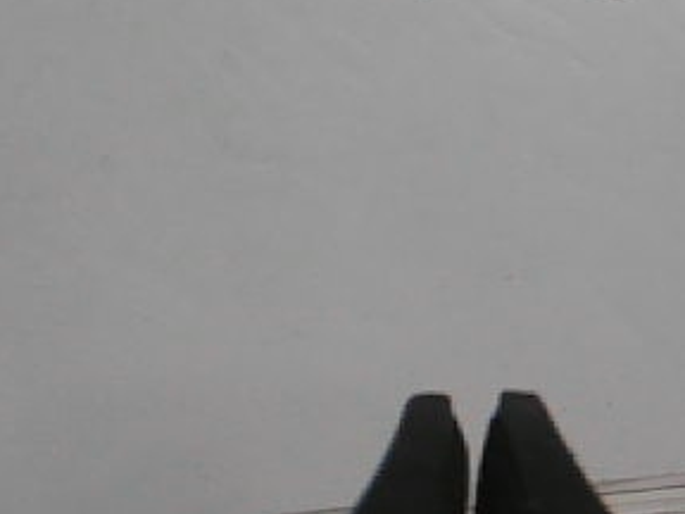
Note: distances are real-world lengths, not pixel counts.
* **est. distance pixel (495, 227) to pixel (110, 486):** 95 millimetres
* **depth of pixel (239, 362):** 253 millimetres
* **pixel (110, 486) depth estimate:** 247 millimetres
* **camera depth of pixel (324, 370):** 252 millimetres
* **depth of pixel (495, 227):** 258 millimetres
